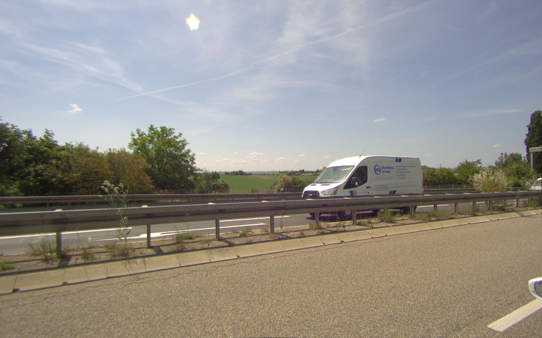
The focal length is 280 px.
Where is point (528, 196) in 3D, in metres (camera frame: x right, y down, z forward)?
(13.33, 1.29, 14.50)

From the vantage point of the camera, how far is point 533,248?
572 centimetres

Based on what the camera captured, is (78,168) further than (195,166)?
No

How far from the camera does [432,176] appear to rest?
44678mm

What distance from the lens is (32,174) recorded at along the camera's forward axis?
16.2 metres

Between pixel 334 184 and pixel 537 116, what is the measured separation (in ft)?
186

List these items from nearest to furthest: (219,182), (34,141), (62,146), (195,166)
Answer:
1. (34,141)
2. (62,146)
3. (195,166)
4. (219,182)

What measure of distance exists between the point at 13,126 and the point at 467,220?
24.5 m

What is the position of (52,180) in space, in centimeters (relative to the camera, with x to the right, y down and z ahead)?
(-1264, 52, 1592)

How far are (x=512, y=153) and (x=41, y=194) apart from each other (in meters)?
68.3

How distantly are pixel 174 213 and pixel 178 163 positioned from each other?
28330mm

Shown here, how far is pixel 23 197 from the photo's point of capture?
13386mm

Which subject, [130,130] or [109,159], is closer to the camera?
[109,159]

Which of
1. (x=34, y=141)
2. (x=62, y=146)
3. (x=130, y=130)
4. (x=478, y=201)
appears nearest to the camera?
(x=478, y=201)

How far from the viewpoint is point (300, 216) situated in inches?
423

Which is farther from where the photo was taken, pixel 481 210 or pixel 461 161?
pixel 461 161

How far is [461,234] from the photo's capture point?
22.5 ft

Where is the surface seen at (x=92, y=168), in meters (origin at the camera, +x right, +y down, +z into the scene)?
(-11.35, -0.17, 17.47)

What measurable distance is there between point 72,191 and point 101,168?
199 centimetres

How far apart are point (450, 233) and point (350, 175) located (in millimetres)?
5563

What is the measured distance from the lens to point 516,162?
164 ft

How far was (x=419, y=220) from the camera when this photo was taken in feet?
26.9

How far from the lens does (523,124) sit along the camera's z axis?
48223 millimetres
